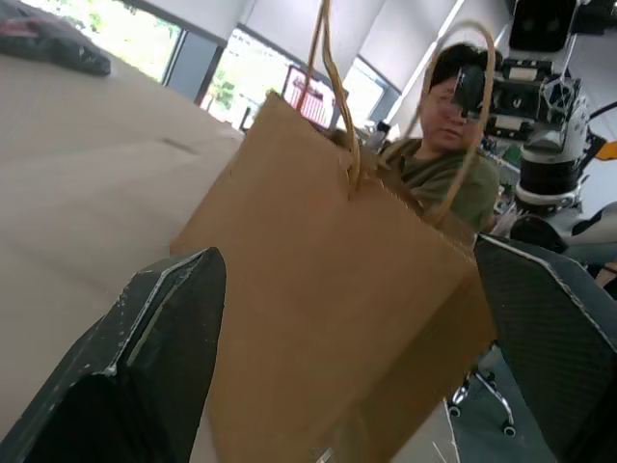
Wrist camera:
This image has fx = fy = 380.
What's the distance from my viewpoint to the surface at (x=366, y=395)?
14.7cm
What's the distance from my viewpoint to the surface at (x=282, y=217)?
20.3cm
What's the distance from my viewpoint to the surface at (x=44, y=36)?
51.7cm
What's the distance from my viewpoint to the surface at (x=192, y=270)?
7.6cm
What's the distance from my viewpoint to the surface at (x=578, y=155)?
35.8cm
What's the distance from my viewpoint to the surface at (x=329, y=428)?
15.6cm
